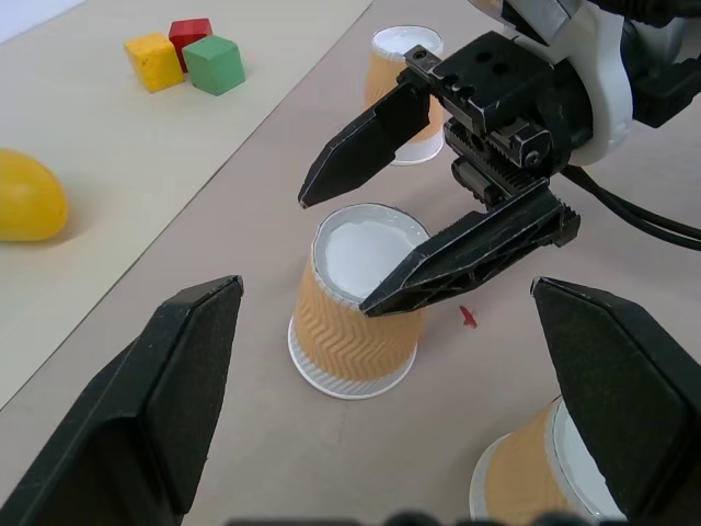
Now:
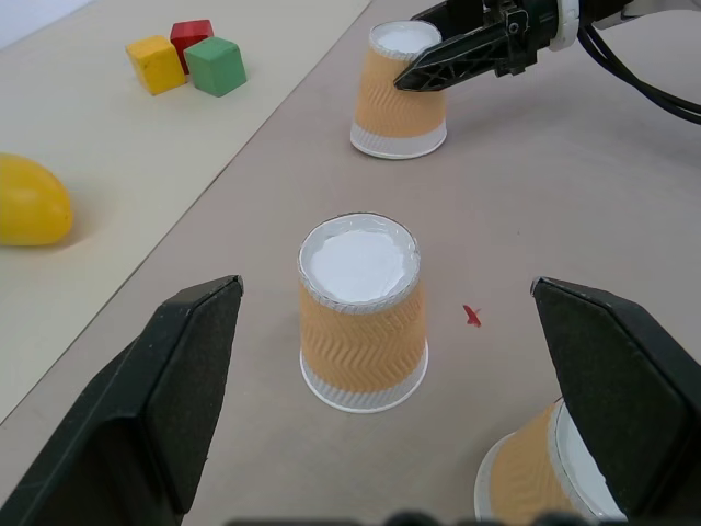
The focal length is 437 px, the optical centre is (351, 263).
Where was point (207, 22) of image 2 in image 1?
[206, 21]
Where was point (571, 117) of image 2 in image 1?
hidden
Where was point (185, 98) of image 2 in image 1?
[183, 96]
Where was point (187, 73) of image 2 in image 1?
[186, 72]
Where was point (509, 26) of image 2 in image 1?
moved
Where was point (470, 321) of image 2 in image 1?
[466, 322]
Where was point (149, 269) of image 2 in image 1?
[145, 266]
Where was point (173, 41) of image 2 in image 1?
[172, 39]
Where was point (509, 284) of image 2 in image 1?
[506, 285]
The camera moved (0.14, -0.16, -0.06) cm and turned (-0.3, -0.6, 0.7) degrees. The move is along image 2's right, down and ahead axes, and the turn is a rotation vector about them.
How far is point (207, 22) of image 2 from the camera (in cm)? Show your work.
Same point in image 1: (206, 21)
Lens distortion: small
With the camera's turn undone = (206, 21) rotated by (0.3, 0.6, -0.7) degrees = (208, 21)
Shift in x = 208 − 207 = 1 px, too small to triangulate
Depth ≈ 47.4 cm
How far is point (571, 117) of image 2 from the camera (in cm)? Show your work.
Same point in image 1: hidden, so can't triangulate
Depth ≈ 38.7 cm
